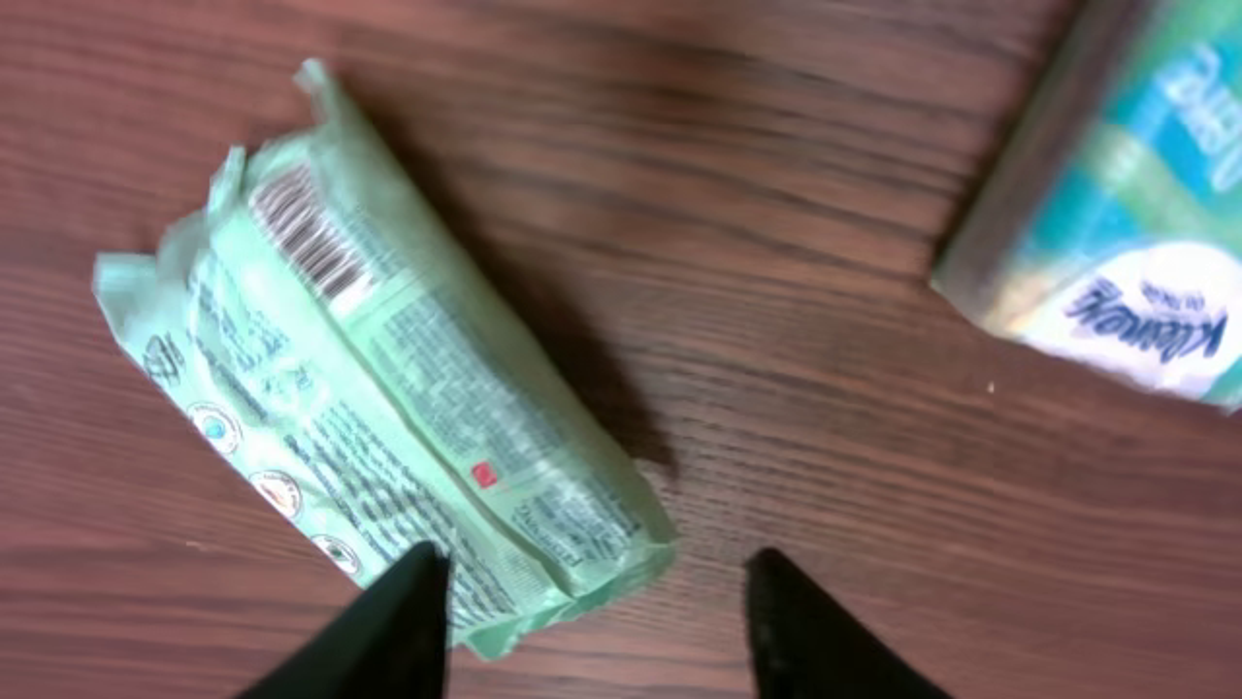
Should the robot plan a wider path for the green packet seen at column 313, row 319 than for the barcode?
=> yes
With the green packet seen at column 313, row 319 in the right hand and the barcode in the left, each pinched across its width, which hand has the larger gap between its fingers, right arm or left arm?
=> right arm
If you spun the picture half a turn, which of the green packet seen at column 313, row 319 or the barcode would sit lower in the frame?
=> the barcode
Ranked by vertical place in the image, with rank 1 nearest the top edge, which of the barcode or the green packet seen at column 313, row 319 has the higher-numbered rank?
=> the green packet
